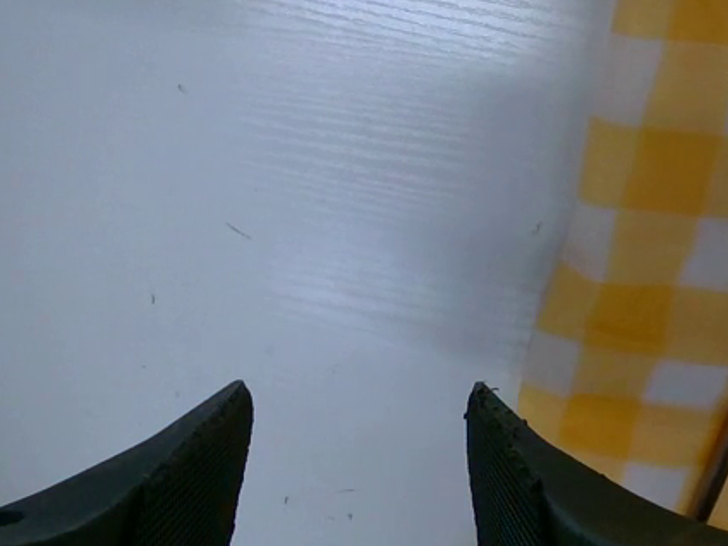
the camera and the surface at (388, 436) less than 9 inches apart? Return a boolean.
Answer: false
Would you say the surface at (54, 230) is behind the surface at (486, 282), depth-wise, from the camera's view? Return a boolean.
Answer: true
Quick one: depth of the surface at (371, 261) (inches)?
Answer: 10.3 inches
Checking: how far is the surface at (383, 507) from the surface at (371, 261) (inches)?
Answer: 4.7 inches
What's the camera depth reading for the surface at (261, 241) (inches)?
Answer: 10.7 inches
